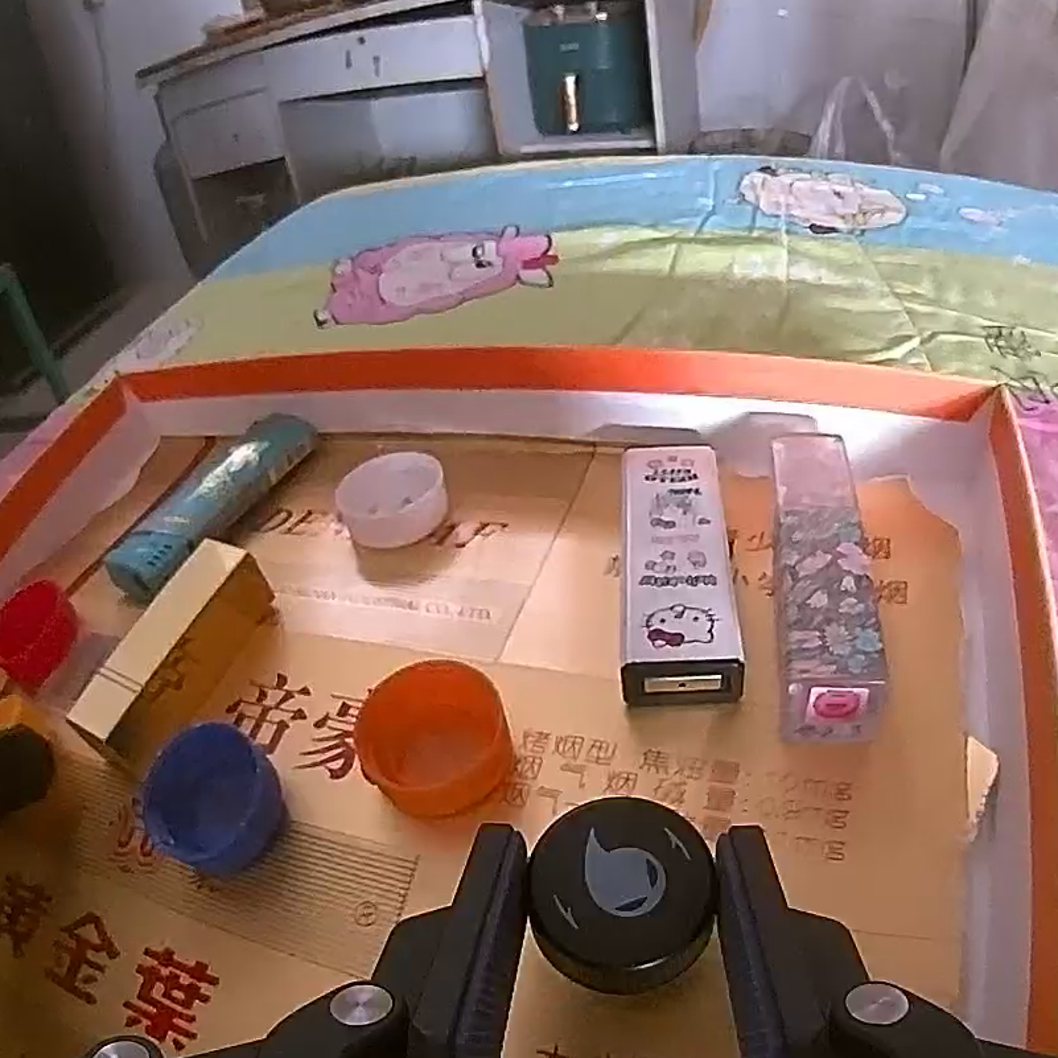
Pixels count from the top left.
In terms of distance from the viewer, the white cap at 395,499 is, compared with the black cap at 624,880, farther.
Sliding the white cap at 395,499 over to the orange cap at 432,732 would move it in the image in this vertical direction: down.
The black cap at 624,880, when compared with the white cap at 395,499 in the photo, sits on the right.
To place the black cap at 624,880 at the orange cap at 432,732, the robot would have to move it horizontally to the left in the image.
